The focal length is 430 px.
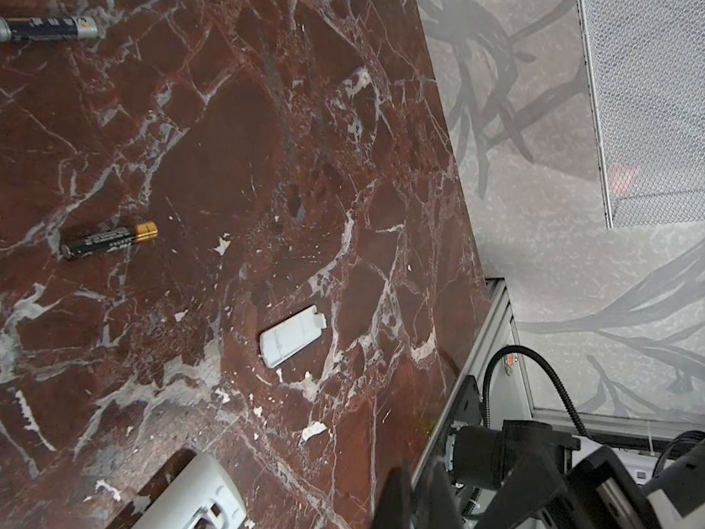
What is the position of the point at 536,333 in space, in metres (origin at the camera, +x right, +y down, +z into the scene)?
(0.345, 0.120, 0.773)

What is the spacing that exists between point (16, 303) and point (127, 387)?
6.5 centimetres

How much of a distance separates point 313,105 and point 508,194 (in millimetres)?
414

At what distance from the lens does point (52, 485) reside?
9.14 inches

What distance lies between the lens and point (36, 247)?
0.755 feet

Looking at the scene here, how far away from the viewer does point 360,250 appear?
0.426 m

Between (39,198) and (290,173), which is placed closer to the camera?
(39,198)

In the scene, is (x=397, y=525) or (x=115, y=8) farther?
(x=115, y=8)

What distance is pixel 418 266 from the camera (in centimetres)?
51.3

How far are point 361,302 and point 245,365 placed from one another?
0.454 feet

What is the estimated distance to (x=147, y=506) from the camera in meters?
0.264

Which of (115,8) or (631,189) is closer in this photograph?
(115,8)

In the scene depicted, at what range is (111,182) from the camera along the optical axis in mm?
257

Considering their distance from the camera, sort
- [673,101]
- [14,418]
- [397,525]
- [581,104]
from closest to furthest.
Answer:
[397,525]
[14,418]
[673,101]
[581,104]

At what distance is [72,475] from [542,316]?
701 mm

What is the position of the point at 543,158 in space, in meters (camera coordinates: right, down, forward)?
(0.293, -0.151, 0.621)

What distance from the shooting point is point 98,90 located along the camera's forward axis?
0.830 feet

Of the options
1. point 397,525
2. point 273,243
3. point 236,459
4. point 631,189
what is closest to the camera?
point 397,525

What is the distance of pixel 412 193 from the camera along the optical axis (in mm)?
512

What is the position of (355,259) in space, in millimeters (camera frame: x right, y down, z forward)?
(6, -5, 419)

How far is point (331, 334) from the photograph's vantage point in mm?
389

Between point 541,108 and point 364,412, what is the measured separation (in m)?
0.463

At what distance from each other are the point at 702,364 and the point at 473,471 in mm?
451
